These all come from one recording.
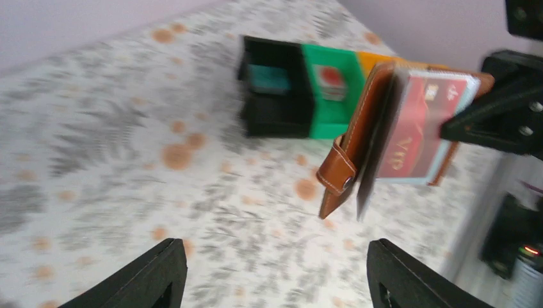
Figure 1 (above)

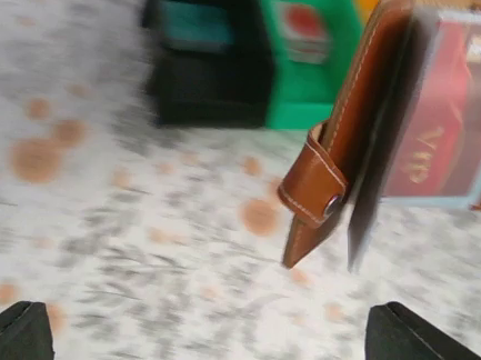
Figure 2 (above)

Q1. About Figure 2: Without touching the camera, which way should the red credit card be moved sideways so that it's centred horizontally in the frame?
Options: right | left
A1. left

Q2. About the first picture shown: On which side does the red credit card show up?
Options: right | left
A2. right

